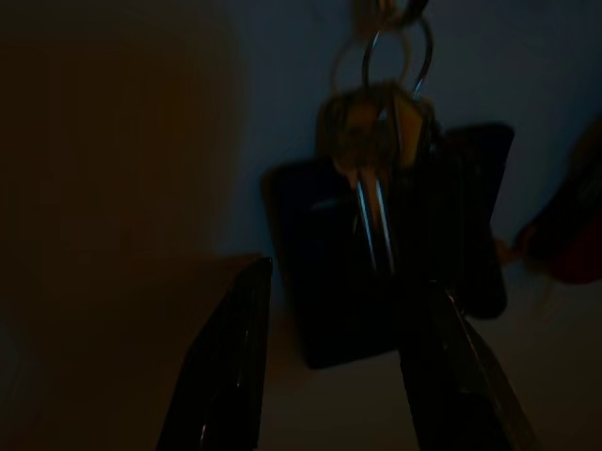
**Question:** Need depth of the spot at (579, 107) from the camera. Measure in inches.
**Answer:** 4.3

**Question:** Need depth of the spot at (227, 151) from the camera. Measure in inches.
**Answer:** 3.6

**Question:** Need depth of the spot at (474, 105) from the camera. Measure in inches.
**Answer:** 3.9

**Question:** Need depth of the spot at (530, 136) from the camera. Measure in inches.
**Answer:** 4.3

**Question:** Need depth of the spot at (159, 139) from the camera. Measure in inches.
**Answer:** 3.4

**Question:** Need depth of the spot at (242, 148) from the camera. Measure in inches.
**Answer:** 3.6

